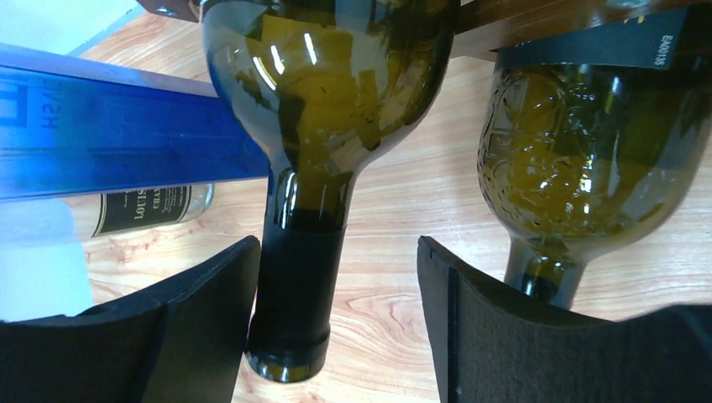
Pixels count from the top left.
1. Is the label at (147, 207) found on the right side of the jaws from the camera's view?
No.
2. With 80 mm more along my pointing direction, would I still be short of the label at (147, 207)?
Yes.
3. Quick check: fingertips to the wine bottle at (60, 220), along the approach axis, how far?
77 mm along the approach axis.
